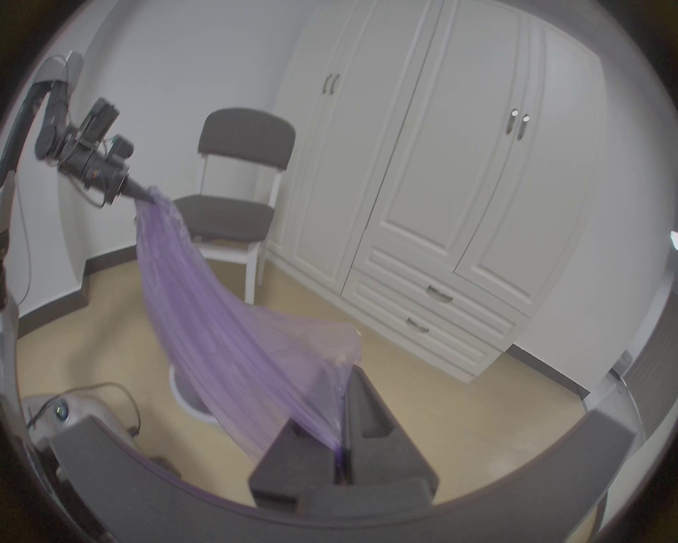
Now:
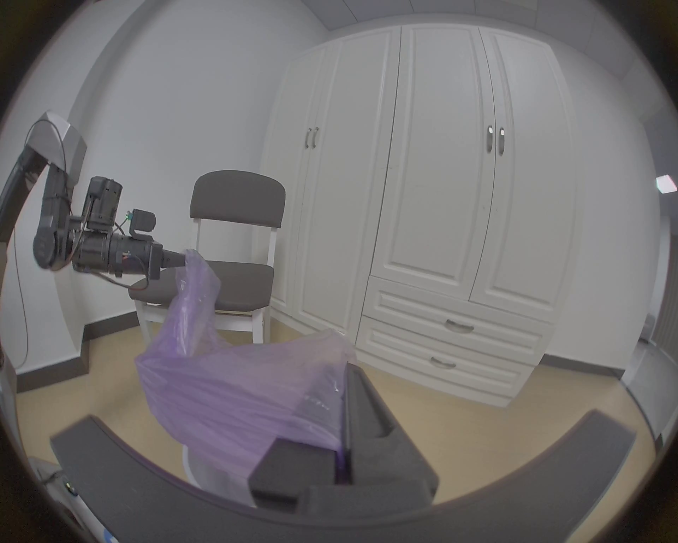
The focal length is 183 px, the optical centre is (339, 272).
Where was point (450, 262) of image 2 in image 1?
[444, 232]
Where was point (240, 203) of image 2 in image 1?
[248, 142]
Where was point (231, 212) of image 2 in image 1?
[238, 149]
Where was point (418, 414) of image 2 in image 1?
[386, 367]
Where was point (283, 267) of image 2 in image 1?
[284, 210]
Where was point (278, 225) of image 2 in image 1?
[283, 167]
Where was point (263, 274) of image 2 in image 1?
[263, 213]
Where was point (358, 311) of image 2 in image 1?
[349, 262]
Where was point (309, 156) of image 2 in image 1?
[325, 102]
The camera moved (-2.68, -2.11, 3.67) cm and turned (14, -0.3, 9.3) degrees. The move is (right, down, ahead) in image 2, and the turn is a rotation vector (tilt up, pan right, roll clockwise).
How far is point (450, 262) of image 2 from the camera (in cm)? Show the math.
Same point in image 1: (444, 232)
Lens distortion: too large to triangulate
Depth by eye ≈ 59.9 cm
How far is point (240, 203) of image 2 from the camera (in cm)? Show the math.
Same point in image 1: (248, 142)
Lens distortion: too large to triangulate
Depth by eye ≈ 63.6 cm
